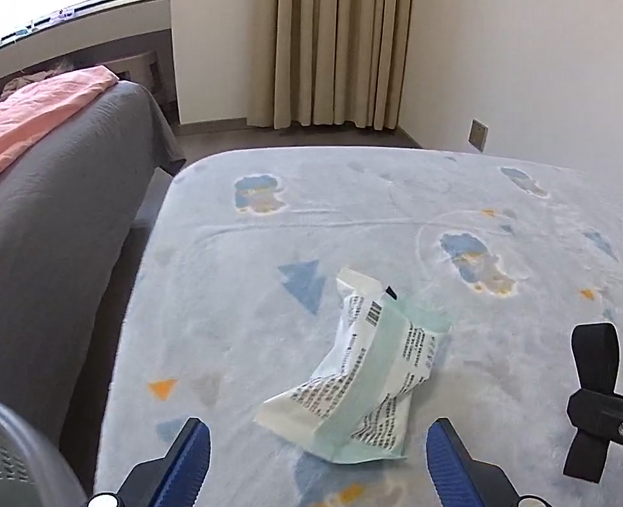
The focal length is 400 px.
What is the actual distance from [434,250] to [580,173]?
0.438 meters

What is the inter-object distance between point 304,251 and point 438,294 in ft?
0.351

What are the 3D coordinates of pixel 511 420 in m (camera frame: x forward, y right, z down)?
(0.189, 0.114, 0.090)

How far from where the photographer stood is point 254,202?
37.4cm

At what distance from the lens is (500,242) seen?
33.9cm

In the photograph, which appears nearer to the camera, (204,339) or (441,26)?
(204,339)

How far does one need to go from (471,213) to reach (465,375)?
0.692 feet

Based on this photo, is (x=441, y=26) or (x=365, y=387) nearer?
(x=365, y=387)

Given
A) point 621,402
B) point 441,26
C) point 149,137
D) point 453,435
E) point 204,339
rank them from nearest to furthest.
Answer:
point 453,435 < point 621,402 < point 204,339 < point 149,137 < point 441,26

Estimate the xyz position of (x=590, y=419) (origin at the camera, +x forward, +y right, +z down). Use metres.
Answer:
(0.134, 0.127, 0.067)

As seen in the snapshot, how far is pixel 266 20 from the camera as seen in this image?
152.4 centimetres

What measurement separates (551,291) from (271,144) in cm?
157.9

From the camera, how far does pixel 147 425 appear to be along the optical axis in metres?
0.182

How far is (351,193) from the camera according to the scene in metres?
0.396

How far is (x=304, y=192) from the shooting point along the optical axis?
39.3 cm

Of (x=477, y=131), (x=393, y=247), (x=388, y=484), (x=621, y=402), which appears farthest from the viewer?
(x=477, y=131)

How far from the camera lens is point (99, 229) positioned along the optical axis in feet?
2.085

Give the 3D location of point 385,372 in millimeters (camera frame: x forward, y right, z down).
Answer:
(177, 35, 55)

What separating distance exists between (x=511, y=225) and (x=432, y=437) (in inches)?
12.79

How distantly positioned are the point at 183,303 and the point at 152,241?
92 mm

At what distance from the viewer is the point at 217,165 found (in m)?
0.451

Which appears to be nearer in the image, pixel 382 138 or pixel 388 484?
pixel 388 484

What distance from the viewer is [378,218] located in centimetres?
35.6
